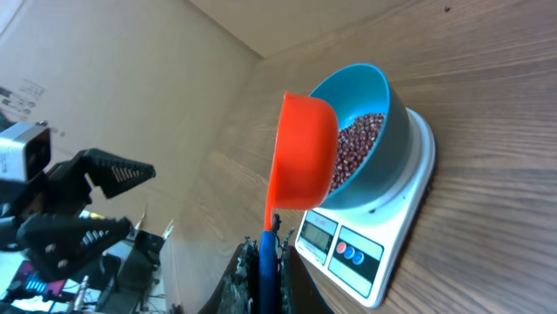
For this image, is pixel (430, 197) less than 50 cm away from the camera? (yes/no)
yes
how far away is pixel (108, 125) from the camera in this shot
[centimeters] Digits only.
93.1
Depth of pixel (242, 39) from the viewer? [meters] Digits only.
0.981
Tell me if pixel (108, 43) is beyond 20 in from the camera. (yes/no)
yes
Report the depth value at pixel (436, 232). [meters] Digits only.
0.269
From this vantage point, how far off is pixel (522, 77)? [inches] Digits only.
10.6
